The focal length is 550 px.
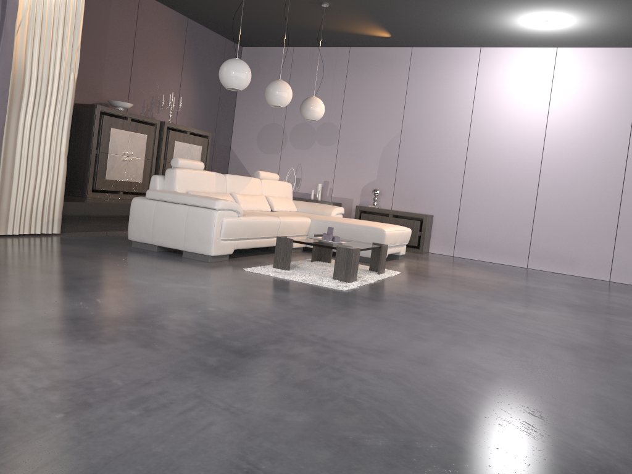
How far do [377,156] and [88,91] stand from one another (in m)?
4.13

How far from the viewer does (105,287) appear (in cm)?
317

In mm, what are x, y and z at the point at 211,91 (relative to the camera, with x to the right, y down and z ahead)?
(-1682, -1902, 8789)

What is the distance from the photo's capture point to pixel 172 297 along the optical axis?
3.13m

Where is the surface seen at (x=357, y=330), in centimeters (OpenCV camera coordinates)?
(22, 63, 288)

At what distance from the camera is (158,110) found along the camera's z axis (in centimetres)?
774

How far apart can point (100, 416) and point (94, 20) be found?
6136mm

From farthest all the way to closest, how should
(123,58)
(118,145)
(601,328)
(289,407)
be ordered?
(123,58)
(118,145)
(601,328)
(289,407)

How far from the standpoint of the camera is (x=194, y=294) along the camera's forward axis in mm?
3261

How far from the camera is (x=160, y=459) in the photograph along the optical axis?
1.35m

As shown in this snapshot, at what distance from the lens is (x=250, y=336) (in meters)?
2.52

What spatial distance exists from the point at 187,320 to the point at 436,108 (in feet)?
20.3

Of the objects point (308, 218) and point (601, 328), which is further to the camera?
point (308, 218)

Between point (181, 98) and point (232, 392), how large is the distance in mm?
6950

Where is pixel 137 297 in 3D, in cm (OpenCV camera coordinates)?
(-98, 48, 301)

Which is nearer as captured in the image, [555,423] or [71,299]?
[555,423]

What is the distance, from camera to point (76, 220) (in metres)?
5.45

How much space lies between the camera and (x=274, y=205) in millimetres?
6392

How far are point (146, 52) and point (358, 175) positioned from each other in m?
3.53

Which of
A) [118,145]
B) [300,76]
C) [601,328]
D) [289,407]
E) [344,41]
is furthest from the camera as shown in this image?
[300,76]

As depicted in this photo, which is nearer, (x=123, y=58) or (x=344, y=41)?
(x=123, y=58)

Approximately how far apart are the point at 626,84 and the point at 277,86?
4.54m

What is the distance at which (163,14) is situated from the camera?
759 centimetres
